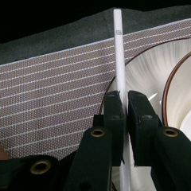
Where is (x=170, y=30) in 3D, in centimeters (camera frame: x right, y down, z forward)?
(9.9, -8.5, 21.9)

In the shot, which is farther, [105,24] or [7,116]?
[105,24]

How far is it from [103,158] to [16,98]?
0.185 meters

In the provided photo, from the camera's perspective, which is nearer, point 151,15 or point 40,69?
point 40,69

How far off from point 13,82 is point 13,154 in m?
0.092

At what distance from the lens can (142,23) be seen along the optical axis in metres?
1.035

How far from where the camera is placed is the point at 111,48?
222mm

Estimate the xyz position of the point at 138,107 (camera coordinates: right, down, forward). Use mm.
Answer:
(21, 6, 82)

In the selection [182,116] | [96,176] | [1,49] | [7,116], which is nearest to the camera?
[96,176]

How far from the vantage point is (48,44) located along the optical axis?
1148mm

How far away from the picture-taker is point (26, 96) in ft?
0.697

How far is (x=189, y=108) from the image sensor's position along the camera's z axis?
0.437 ft

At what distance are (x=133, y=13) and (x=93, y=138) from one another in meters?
1.174

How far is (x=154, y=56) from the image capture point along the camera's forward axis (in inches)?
6.84

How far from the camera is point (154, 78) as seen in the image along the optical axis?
178 mm

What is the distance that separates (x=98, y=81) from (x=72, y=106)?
0.041 meters

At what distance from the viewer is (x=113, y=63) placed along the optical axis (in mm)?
211
